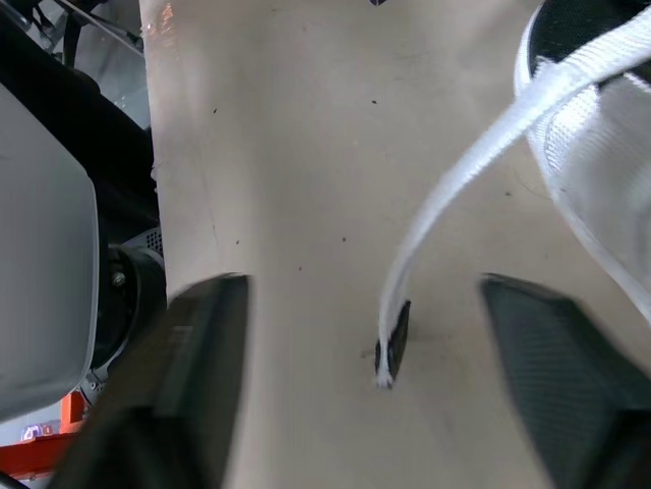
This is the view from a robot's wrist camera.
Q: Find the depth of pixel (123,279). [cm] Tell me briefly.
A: Around 26.6cm.
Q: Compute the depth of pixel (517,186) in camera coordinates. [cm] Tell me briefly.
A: Pixel (517,186) sits about 13.3cm away.
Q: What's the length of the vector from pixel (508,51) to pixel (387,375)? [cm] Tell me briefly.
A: roughly 12.8cm
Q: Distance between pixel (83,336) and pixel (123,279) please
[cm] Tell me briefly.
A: I get 7.5cm.
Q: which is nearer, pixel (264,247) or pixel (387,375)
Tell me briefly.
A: Pixel (387,375) is in front.
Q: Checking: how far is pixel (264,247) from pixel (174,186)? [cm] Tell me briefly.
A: Looks like 7.2cm.
